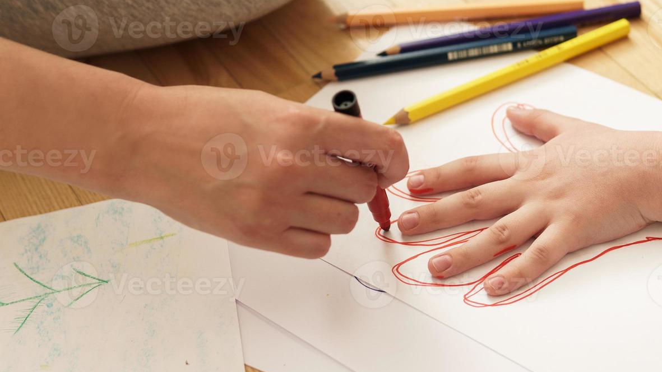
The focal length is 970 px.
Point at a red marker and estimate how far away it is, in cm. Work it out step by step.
Position in the image: (380, 198)
Endpoints: (342, 91), (387, 231)
Span in the image = √((387 - 342)² + (231 - 91)²) = 147 px
True span ≈ 7.7 cm
Depth = focal length · true span / span in the image = 970 · 7.7 / 147 = 50.8 cm
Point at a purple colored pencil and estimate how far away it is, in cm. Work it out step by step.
Position in the image: (524, 26)
Endpoints: (380, 53), (640, 6)
Span in the image = √((640 - 380)² + (53 - 6)²) = 264 px
True span ≈ 17.1 cm
Depth = focal length · true span / span in the image = 970 · 17.1 / 264 = 62.8 cm
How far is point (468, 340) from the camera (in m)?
0.500
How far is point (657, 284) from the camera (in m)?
0.510
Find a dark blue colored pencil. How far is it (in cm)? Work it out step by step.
Position in the image: (448, 55)
Endpoints: (315, 78), (577, 33)
Span in the image = √((577 - 315)² + (78 - 33)²) = 266 px
True span ≈ 16.8 cm
Depth = focal length · true span / span in the image = 970 · 16.8 / 266 = 61.3 cm
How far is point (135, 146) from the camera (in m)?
0.478
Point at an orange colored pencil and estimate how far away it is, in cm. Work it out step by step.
Position in the image: (456, 12)
Endpoints: (332, 19), (582, 4)
Span in the image = √((582 - 332)² + (19 - 4)²) = 250 px
True span ≈ 16.6 cm
Depth = focal length · true span / span in the image = 970 · 16.6 / 250 = 64.4 cm
